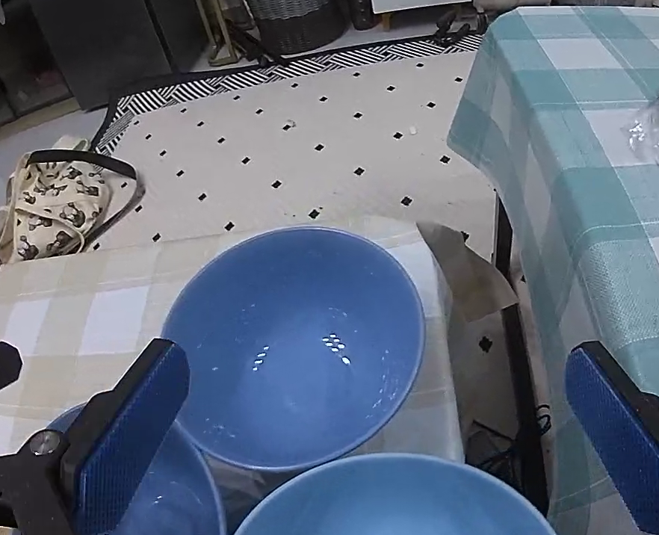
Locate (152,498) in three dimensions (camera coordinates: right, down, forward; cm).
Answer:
(-12.7, 16.5, 27.8)

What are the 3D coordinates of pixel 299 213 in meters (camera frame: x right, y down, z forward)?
(-0.065, -0.115, 0.977)

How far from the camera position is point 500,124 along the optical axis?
485mm

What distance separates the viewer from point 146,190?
116.3 centimetres

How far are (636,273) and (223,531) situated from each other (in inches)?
10.80

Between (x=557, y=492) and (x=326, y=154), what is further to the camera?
(x=326, y=154)

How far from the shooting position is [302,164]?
107.9 centimetres

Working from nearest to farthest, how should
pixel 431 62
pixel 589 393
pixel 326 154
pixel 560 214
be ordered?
1. pixel 589 393
2. pixel 560 214
3. pixel 326 154
4. pixel 431 62

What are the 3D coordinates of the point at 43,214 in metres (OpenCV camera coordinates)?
(-0.756, -0.115, 1.031)

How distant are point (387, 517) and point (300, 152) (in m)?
0.981

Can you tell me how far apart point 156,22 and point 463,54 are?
105.5cm

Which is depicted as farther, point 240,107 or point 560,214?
point 240,107

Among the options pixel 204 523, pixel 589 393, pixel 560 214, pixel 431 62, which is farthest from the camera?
pixel 431 62

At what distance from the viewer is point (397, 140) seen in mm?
1056

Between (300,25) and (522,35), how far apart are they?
116.6 cm

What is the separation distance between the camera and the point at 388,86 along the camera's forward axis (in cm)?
121.5

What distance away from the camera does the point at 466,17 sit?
1.344 meters

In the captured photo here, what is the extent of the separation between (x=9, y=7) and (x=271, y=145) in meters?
1.372

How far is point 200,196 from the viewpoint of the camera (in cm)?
109.0

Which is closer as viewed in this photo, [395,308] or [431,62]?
[395,308]

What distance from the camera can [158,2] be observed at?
4.383 feet

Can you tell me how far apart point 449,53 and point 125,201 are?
1.052m

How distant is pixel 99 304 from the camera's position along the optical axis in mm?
444
